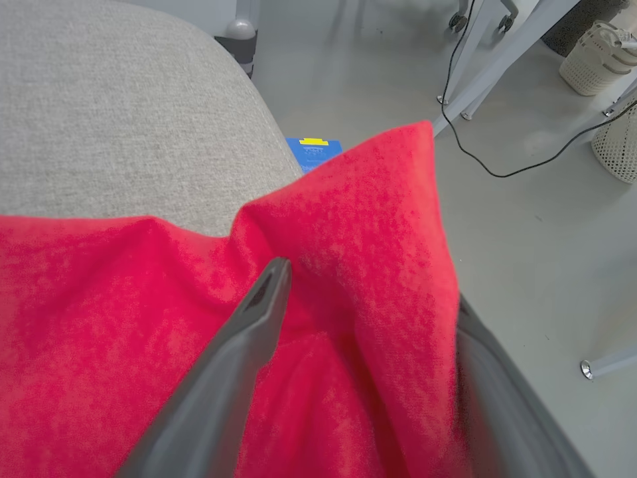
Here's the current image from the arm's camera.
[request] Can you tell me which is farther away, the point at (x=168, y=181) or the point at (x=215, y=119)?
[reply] The point at (x=215, y=119)
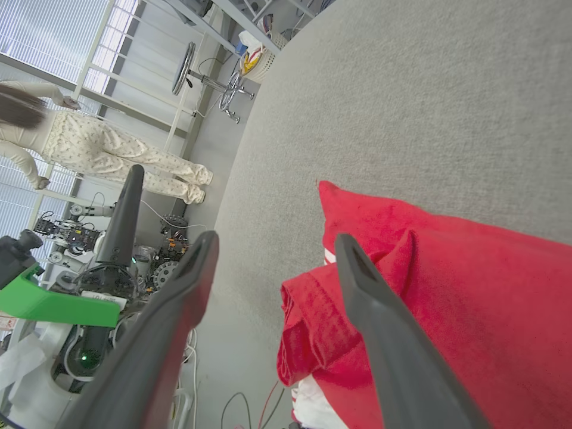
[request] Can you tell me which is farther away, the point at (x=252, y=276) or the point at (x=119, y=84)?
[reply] The point at (x=119, y=84)
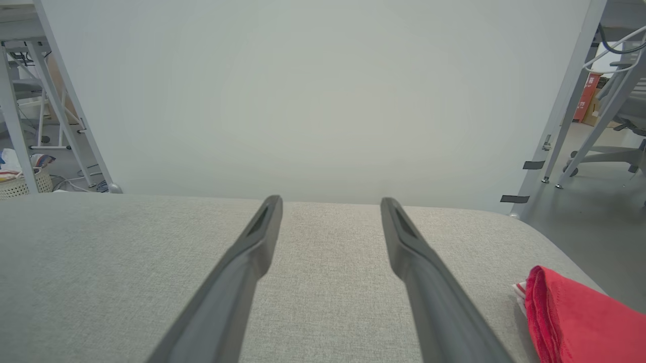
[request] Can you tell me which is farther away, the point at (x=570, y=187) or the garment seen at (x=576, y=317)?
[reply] The point at (x=570, y=187)
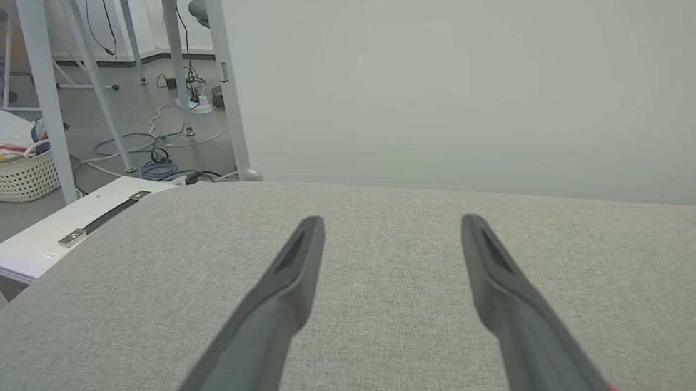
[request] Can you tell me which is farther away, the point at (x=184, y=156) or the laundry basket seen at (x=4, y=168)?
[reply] The point at (x=184, y=156)
